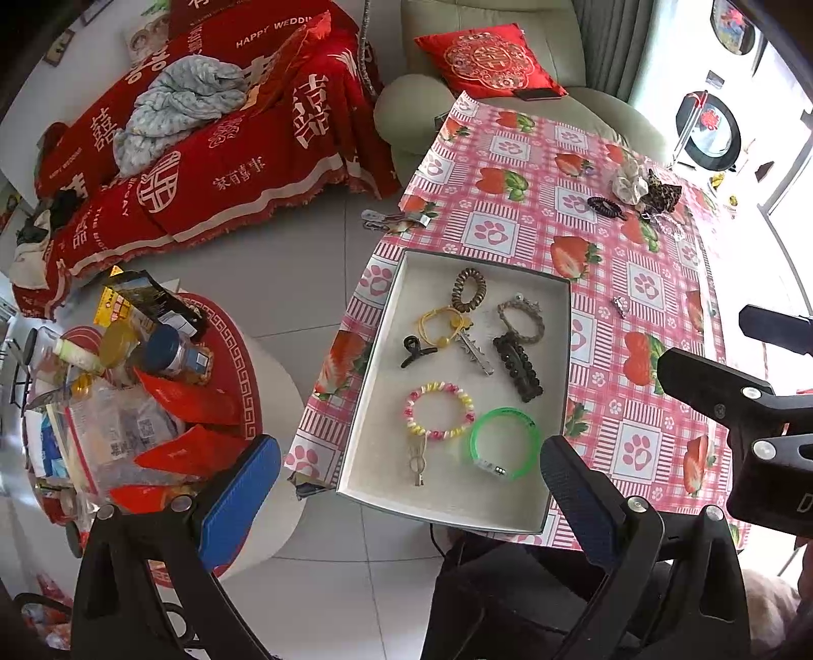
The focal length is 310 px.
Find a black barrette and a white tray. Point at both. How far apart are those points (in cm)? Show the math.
Black barrette: at (518, 365), depth ≈ 33.5 cm
White tray: at (458, 493), depth ≈ 29.7 cm
Gap across the image ≈ 14.9 cm
Depth gap = 33.5 − 29.7 = 3.8 cm
Total distance = √(gap across the image² + depth gap²) = √(14.9² + 3.8²) = 15.4 cm
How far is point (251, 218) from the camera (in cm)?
106.8
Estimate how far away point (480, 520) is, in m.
0.28
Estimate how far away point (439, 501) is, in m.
0.30
